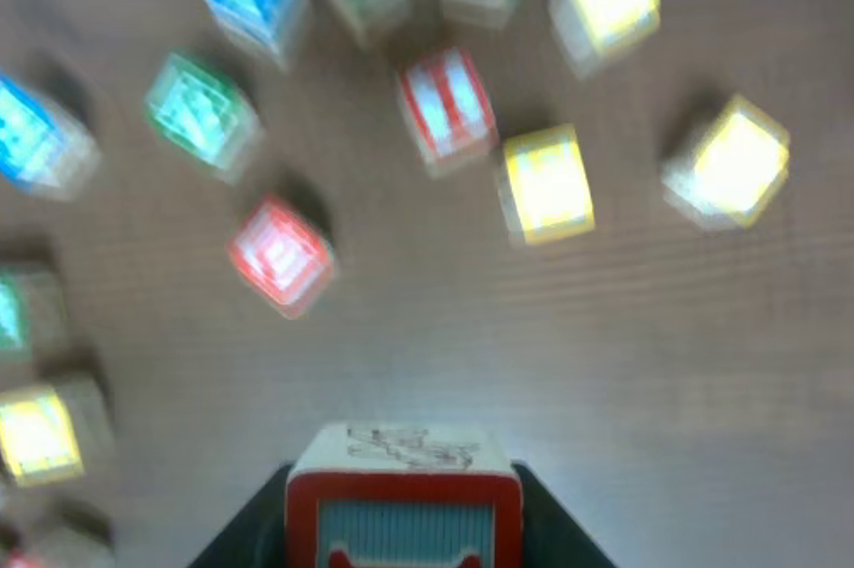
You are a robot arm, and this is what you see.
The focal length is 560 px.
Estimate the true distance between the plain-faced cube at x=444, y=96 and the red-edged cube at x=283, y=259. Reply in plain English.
Around 9.2 cm.
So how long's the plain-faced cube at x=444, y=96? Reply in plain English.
Maybe 4.9 cm.
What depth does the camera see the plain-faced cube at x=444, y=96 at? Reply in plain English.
22.1 cm from the camera.
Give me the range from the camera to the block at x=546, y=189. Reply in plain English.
It's about 22.4 cm away.
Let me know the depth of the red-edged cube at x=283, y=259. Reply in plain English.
22.6 cm, roughly.
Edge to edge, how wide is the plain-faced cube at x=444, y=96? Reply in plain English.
roughly 3.3 cm
